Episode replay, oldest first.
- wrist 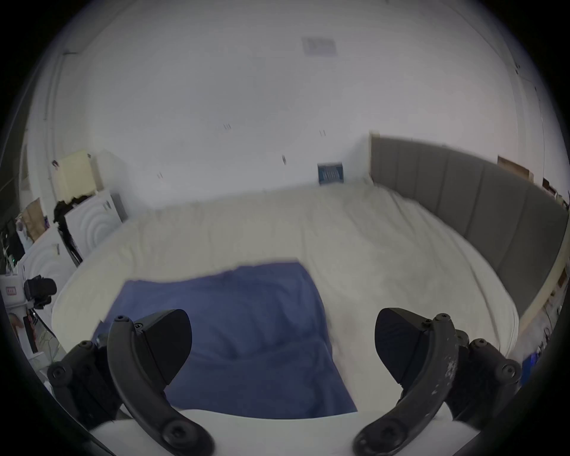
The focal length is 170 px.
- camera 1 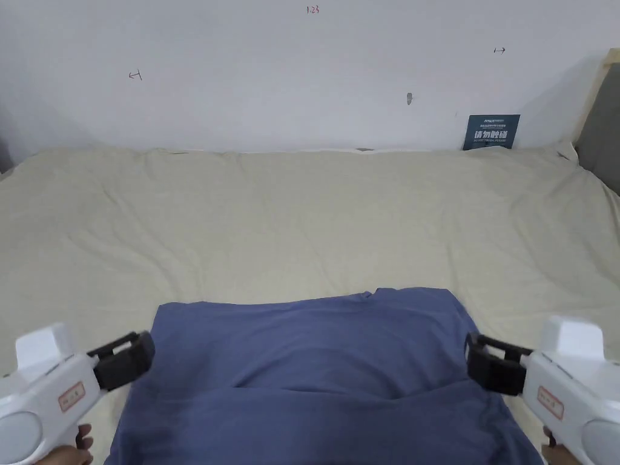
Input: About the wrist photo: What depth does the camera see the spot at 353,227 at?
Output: 561 mm, roughly.
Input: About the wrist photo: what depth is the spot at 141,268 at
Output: It's roughly 482 mm from the lens.
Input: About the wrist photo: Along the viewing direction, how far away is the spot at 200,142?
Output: Approximately 964 mm.
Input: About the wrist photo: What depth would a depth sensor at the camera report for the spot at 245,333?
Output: About 299 mm.
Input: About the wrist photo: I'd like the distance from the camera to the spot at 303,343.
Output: 266 mm or so.
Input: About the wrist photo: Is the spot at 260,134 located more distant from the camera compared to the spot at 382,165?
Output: yes
